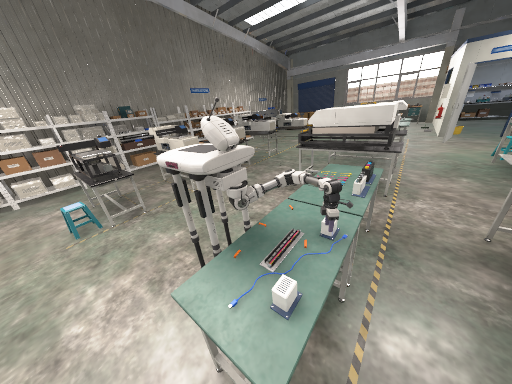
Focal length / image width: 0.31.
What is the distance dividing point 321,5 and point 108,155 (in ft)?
31.909

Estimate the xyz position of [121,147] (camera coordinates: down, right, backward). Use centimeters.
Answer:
(-143.4, -433.5, -582.0)

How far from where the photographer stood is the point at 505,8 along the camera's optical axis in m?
7.021

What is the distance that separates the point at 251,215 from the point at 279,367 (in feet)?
7.816

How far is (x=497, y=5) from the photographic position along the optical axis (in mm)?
7098

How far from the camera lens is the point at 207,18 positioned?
24.188 feet

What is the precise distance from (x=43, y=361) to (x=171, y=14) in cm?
931.5

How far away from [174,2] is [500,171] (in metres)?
10.241

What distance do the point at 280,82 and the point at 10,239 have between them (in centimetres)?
1364.8

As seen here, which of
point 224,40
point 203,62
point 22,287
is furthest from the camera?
point 224,40

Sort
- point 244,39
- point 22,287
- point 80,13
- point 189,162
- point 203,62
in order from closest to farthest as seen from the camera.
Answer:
1. point 189,162
2. point 22,287
3. point 80,13
4. point 203,62
5. point 244,39

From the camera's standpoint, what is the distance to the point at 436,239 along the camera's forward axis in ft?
6.822

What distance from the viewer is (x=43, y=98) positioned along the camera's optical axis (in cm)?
462.0

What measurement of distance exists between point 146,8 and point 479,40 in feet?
33.130

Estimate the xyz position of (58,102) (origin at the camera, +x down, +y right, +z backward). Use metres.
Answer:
(-2.385, -5.263, -4.812)

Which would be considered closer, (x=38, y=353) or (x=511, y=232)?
(x=38, y=353)

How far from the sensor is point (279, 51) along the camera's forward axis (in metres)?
11.554

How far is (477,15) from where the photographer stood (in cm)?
744.9

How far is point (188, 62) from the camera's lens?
7.264 m

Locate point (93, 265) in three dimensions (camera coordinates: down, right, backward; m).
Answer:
(0.922, -2.038, -2.265)

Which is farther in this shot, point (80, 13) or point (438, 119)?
point (438, 119)

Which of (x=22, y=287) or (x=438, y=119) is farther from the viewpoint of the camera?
(x=438, y=119)

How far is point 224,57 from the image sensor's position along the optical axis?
850.4cm
